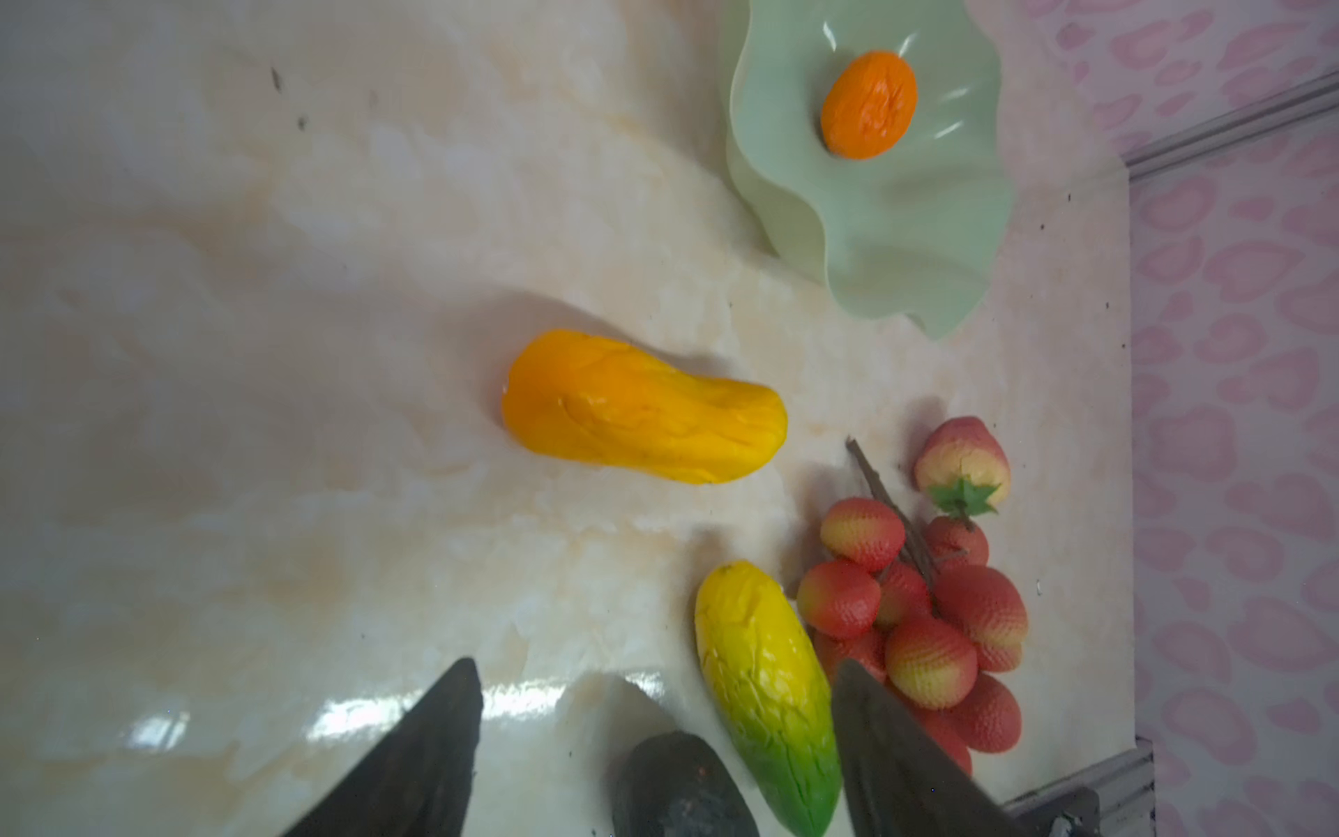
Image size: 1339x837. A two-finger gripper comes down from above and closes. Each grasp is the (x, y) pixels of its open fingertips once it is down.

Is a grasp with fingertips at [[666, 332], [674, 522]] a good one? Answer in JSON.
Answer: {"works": true}

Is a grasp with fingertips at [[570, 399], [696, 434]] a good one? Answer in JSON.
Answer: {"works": false, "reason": "too_narrow"}

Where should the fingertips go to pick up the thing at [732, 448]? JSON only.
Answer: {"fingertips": [[629, 497], [646, 342]]}

